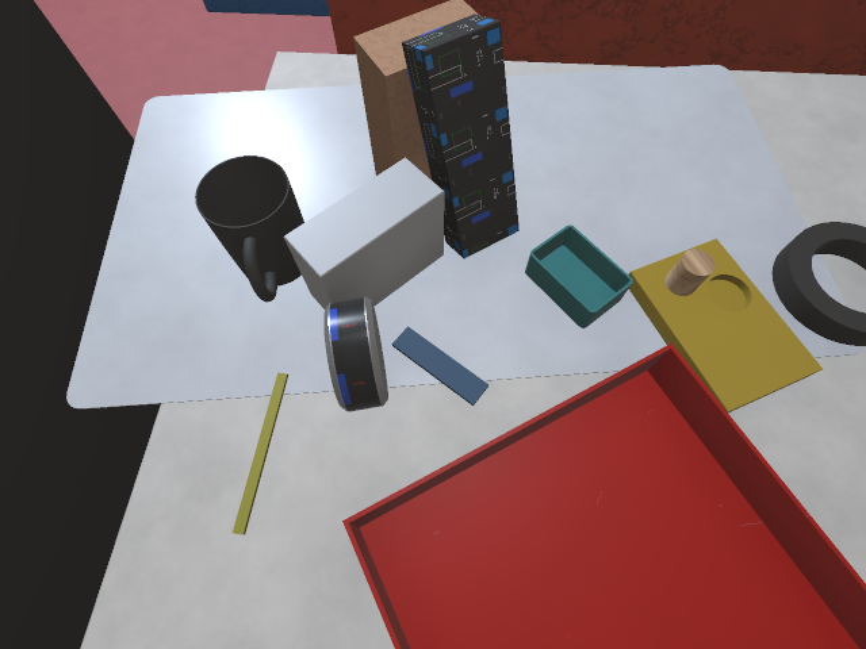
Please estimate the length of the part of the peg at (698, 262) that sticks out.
34 mm

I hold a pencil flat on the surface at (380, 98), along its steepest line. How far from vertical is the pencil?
0 deg

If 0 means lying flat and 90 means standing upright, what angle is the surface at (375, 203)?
0 deg

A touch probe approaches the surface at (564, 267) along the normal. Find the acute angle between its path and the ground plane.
90 deg

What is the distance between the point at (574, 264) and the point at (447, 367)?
158 mm

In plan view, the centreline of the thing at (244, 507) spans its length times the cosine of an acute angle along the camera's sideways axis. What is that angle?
83 deg

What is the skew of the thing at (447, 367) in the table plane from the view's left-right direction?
38 deg

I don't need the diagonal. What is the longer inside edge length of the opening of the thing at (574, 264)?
73 mm

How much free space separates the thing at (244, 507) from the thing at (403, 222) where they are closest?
60 mm

